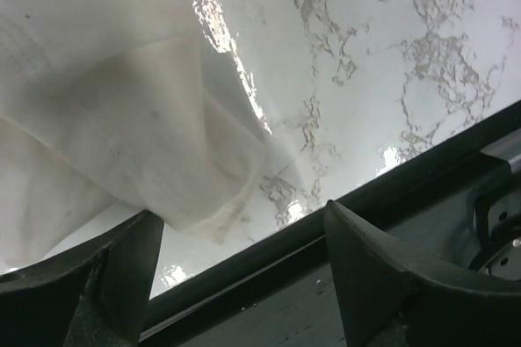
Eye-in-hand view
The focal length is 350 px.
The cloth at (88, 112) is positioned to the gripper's left.
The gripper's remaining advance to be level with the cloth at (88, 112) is 0.009 m.
